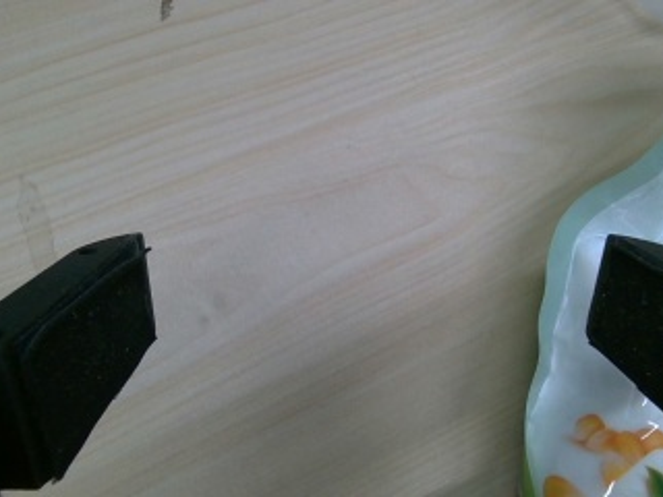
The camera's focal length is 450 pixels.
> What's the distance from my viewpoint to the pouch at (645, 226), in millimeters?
~153 mm
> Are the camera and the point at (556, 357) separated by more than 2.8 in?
yep
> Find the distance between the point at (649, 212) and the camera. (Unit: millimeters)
~153 mm
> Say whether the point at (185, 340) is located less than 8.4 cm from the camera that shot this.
nope
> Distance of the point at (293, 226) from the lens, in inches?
~6.8 in
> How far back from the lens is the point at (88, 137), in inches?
~7.4 in
